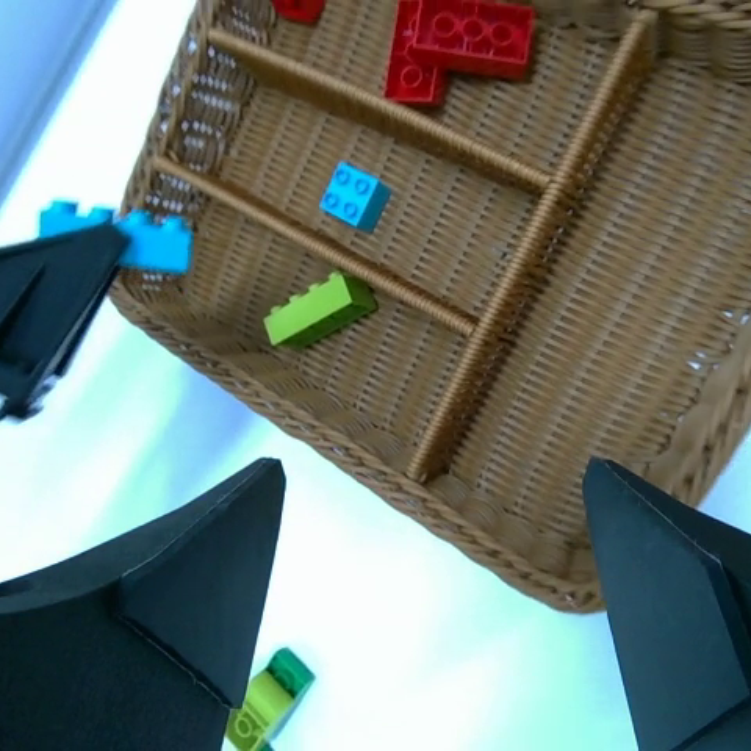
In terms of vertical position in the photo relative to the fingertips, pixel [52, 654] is further down.
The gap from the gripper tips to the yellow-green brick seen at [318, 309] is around 24.7 centimetres.
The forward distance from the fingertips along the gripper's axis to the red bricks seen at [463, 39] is 29.1 centimetres.
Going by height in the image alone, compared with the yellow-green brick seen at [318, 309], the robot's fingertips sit lower.
